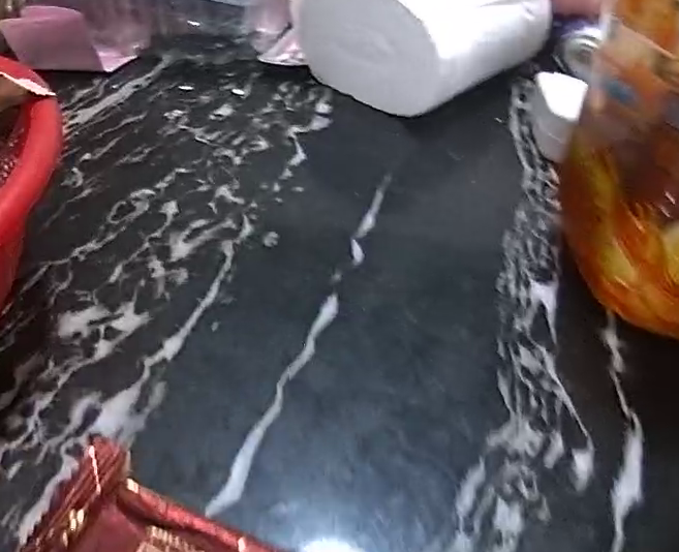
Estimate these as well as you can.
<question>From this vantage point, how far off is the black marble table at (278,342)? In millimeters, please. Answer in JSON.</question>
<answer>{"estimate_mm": 178}</answer>
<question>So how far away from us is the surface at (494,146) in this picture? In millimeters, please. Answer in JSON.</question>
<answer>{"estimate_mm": 280}</answer>
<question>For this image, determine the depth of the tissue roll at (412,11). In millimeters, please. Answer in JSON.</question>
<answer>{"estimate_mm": 249}</answer>
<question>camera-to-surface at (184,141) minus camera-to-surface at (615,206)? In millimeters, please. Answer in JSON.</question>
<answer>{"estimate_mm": 64}</answer>
